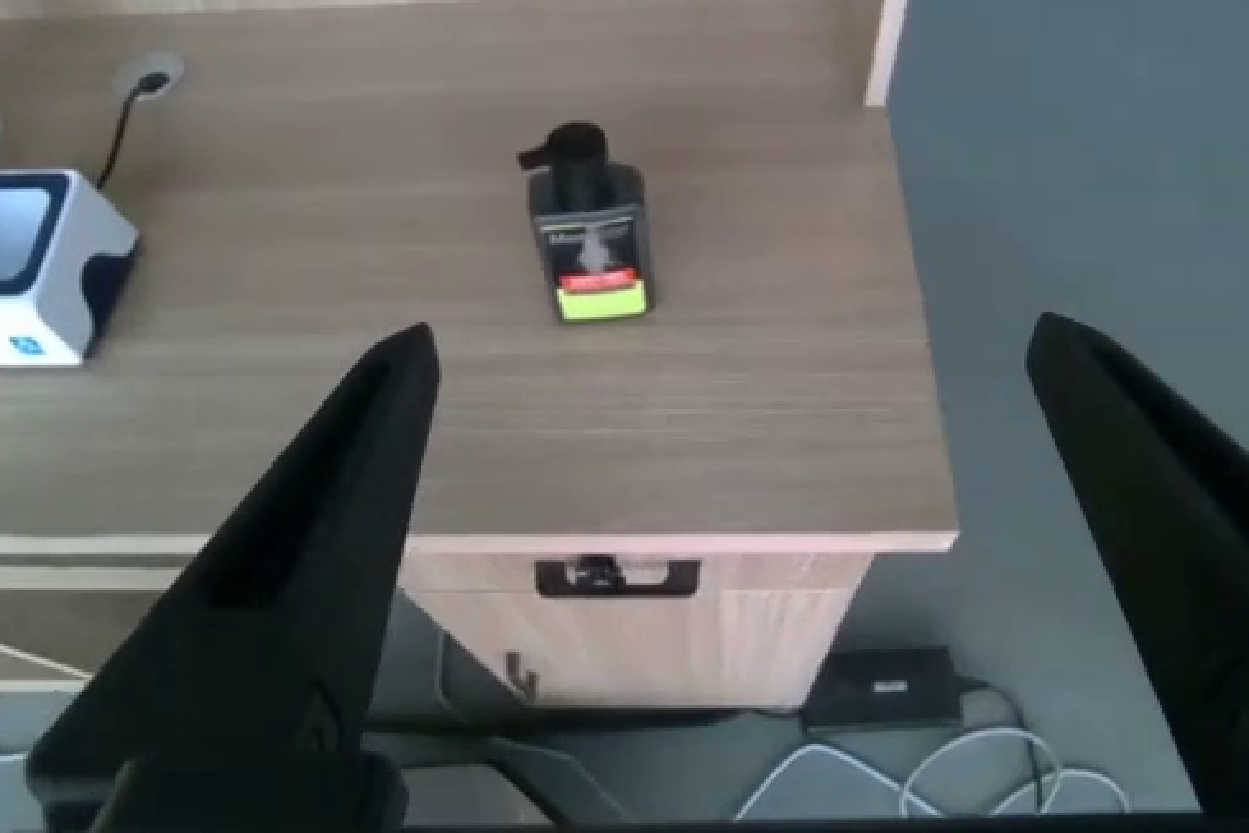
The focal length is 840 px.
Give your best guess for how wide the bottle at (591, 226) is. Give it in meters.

About 0.06 m

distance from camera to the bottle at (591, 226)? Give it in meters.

About 0.44 m

